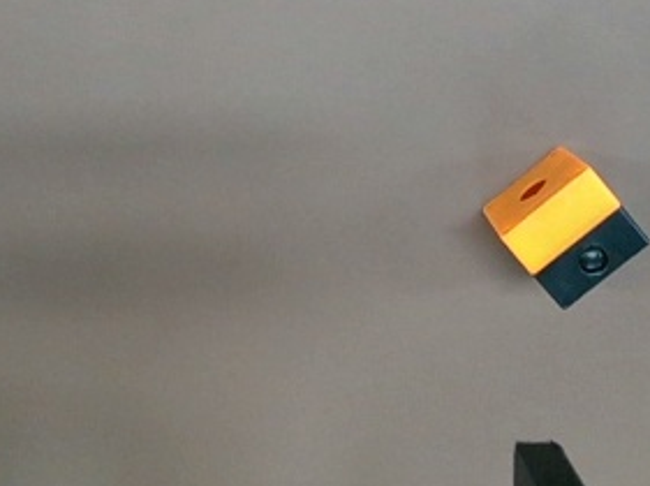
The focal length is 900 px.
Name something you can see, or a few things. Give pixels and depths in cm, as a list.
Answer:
- orange block [565,227]: 56.8 cm

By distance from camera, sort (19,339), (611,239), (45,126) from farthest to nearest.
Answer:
1. (19,339)
2. (45,126)
3. (611,239)

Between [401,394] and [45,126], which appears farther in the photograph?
[401,394]

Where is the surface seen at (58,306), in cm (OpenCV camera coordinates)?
(-19.5, 4.5, 66.3)

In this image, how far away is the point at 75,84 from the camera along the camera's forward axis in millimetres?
615

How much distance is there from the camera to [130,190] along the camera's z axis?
0.637 m

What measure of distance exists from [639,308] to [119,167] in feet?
1.276

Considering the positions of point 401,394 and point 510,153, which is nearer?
point 510,153

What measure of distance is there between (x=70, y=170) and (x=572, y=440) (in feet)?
1.381

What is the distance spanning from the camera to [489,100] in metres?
0.618

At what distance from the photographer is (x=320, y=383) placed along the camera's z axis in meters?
0.681

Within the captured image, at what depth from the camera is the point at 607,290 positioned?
2.160ft

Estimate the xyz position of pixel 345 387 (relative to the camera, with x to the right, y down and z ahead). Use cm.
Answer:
(1.5, 10.5, 68.1)

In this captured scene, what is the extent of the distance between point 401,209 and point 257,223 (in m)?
0.103

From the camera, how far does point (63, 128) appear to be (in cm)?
62.4

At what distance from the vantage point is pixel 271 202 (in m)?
0.640

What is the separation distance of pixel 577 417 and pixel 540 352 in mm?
60

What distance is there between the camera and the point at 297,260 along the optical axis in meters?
0.652
